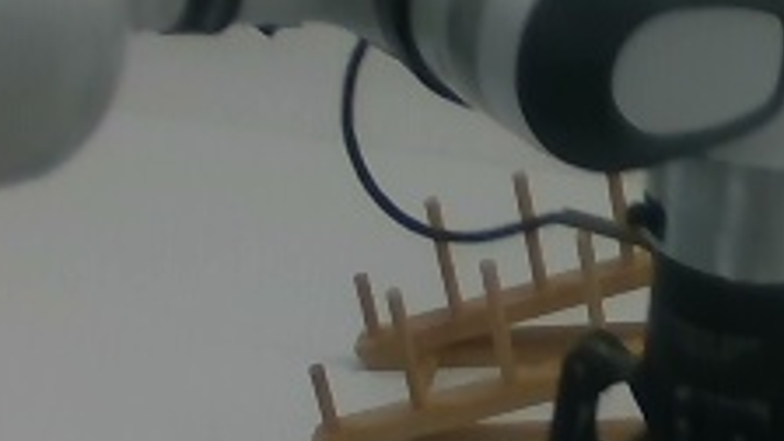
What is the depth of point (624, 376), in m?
0.889
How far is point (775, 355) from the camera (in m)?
0.830
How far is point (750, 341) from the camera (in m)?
0.825
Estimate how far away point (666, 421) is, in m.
0.871
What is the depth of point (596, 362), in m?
0.888
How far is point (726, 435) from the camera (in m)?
0.862
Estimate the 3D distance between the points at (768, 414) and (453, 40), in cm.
21.7
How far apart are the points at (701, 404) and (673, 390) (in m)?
0.013
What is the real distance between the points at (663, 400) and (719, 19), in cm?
21.3
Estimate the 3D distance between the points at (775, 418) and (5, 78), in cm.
37.6
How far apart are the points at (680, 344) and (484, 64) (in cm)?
16.2
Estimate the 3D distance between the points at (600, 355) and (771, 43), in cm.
20.2
